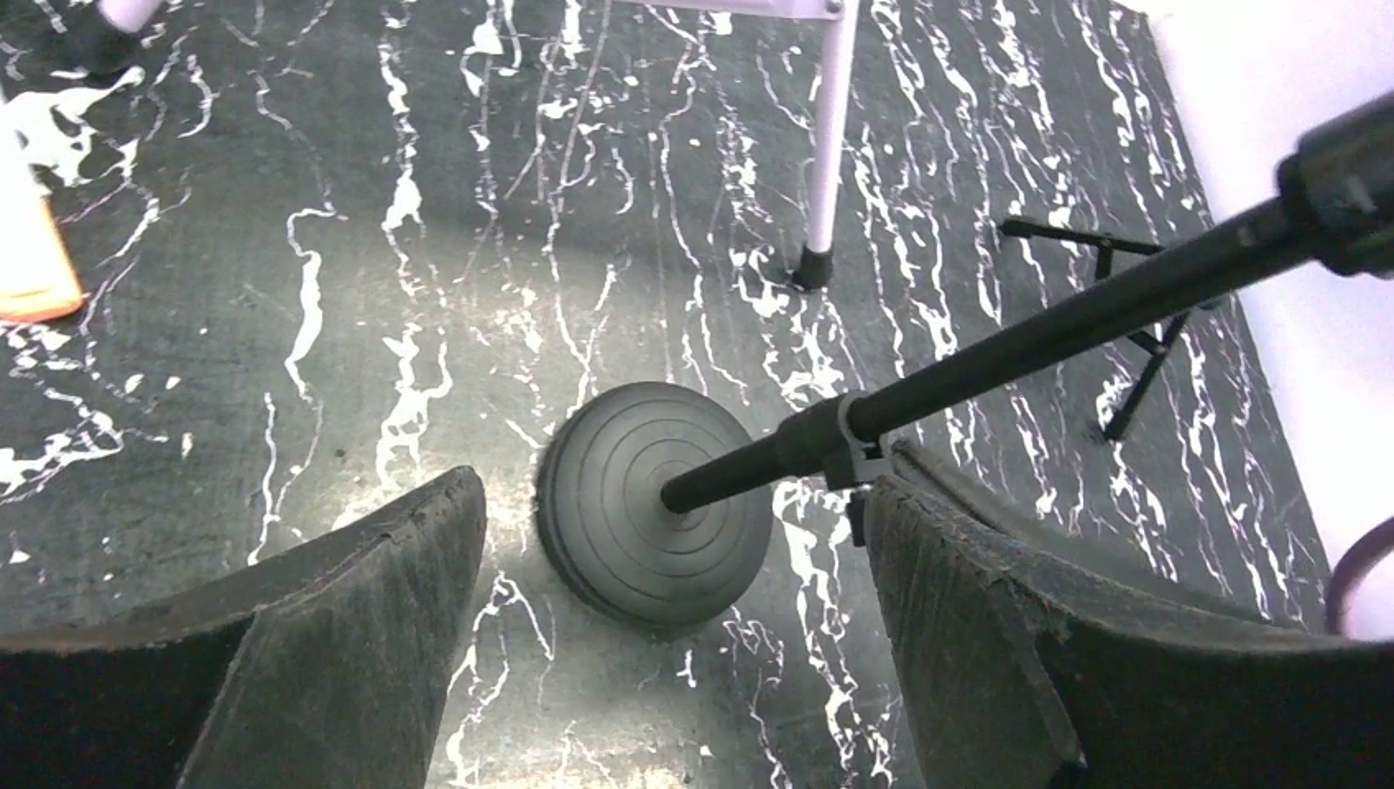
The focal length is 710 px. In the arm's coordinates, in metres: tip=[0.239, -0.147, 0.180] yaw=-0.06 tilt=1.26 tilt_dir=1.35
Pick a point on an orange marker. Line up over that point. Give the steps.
Orange marker: pixel (41, 291)
Going straight down, the gripper lands at: (493, 569)
Error right in the picture ≈ -0.164 m
Error up in the picture ≈ 0.081 m
Picture right, in the arm's axes = (cos(yaw), sin(yaw)) = (cos(-0.06), sin(-0.06)) = (0.998, -0.060)
Picture up, in the arm's axes = (-sin(yaw), cos(yaw)) = (0.060, 0.998)
Move = error right × picture right + error up × picture up = -0.164 × (0.998, -0.060) + 0.081 × (0.060, 0.998) = (-0.159, 0.091) m
New position = tip + move = (0.239, -0.147) + (-0.159, 0.091) = (0.080, -0.056) m
Distance to move = √((-0.159)² + 0.091²) = 0.183 m
Lined up before moving (within 0.02 m)? 0.183 ≥ 0.02, so no
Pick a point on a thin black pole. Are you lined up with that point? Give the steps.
Thin black pole: pixel (1251, 247)
Going straight down, the gripper lands at: (493, 569)
Error right in the picture ≈ 0.064 m
Error up in the picture ≈ 0.029 m
Picture right, in the arm's axes = (cos(yaw), sin(yaw)) = (cos(-0.06), sin(-0.06)) = (0.998, -0.060)
Picture up, in the arm's axes = (-sin(yaw), cos(yaw)) = (0.060, 0.998)
Move = error right × picture right + error up × picture up = 0.064 × (0.998, -0.060) + 0.029 × (0.060, 0.998) = (0.066, 0.025) m
New position = tip + move = (0.239, -0.147) + (0.066, 0.025) = (0.305, -0.122) m
Distance to move = √(0.066² + 0.025²) = 0.071 m
Lined up (within 0.02 m)? 0.071 ≥ 0.02, so no
